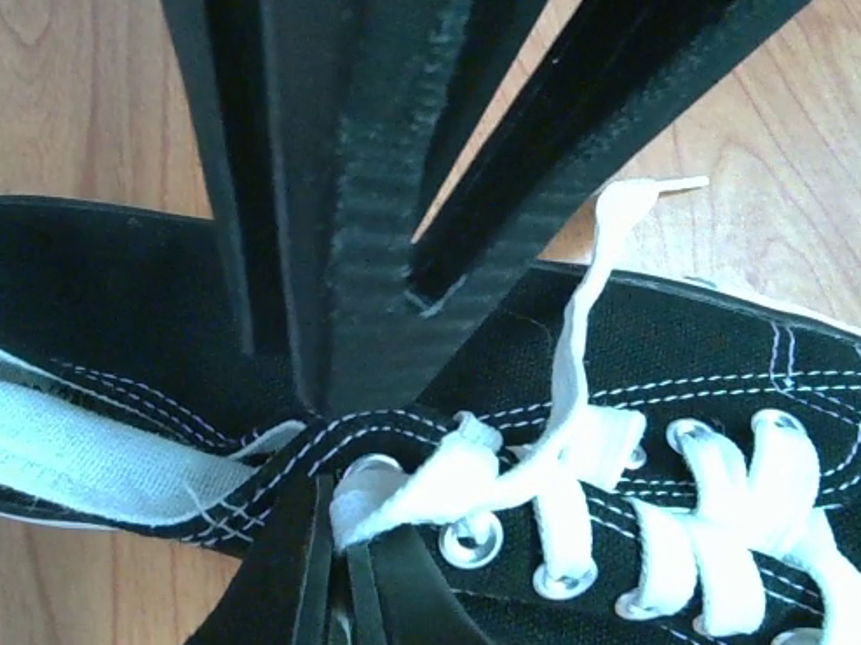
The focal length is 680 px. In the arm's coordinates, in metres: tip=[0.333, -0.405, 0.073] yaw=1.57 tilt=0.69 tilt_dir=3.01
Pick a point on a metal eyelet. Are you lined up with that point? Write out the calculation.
Metal eyelet: at (563, 586)
Where the gripper would land if lowered straight down: (340, 521)
Gap right in the picture ~ 0.037 m
Gap up in the picture ~ -0.011 m
Picture right, in the arm's axes = (cos(yaw), sin(yaw)) = (cos(1.57), sin(1.57)) = (0.001, 1.000)
Picture up, in the arm's axes = (-sin(yaw), cos(yaw)) = (-1.000, 0.001)
Move = gap right * picture right + gap up * picture up = 0.037 * (0.001, 1.000) + (-0.011) * (-1.000, 0.001) = (0.011, 0.037) m
Goal = tip + move = (0.333, -0.405) + (0.011, 0.037) = (0.344, -0.368) m
Length of the move = sqrt(0.011**2 + 0.037**2) = 0.039 m
Lined up (within 0.02 m)? 0.039 >= 0.02, so no
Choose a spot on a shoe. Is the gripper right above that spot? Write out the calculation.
Shoe: at (72, 323)
Where the gripper would land if lowered straight down: (340, 521)
Gap right in the picture ~ -0.045 m
Gap up in the picture ~ 0.032 m
Picture right, in the arm's axes = (cos(yaw), sin(yaw)) = (cos(1.57), sin(1.57)) = (0.001, 1.000)
Picture up, in the arm's axes = (-sin(yaw), cos(yaw)) = (-1.000, 0.001)
Move = gap right * picture right + gap up * picture up = -0.045 * (0.001, 1.000) + 0.032 * (-1.000, 0.001) = (-0.032, -0.045) m
Goal = tip + move = (0.333, -0.405) + (-0.032, -0.045) = (0.301, -0.450) m
Length of the move = sqrt((-0.032)**2 + (-0.045)**2) = 0.055 m
Lined up (within 0.02 m)? 0.055 >= 0.02, so no
